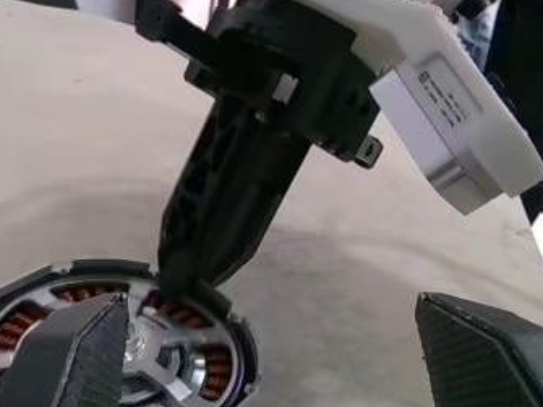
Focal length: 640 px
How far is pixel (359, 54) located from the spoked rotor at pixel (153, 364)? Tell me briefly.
The real-world distance between pixel (359, 54) and the spoked rotor at pixel (153, 364) is approximately 112 mm.

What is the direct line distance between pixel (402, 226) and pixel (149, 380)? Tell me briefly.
The straight-line distance between pixel (402, 226) and pixel (149, 380) is 198 mm.

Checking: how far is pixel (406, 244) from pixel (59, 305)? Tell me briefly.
The actual distance between pixel (406, 244) and pixel (59, 305) is close to 190 mm.

